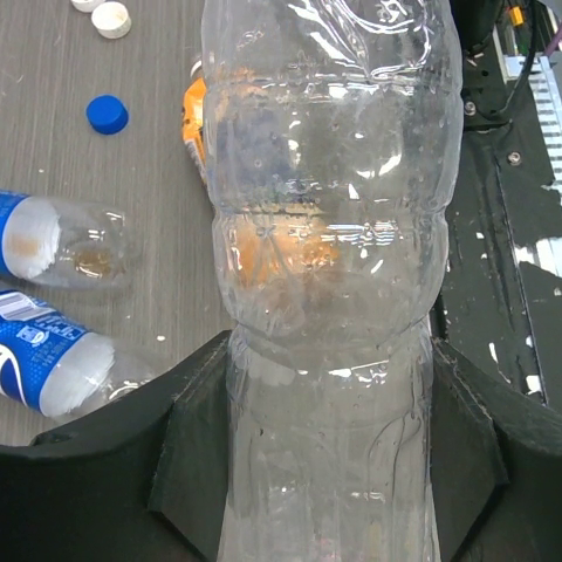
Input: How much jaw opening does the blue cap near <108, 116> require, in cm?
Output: 2.9 cm
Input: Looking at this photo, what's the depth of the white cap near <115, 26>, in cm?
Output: 43.5 cm
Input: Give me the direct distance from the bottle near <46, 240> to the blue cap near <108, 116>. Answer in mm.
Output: 134 mm
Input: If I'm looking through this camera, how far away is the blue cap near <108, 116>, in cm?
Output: 40.1 cm
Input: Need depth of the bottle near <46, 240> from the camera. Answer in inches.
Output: 12.5 in
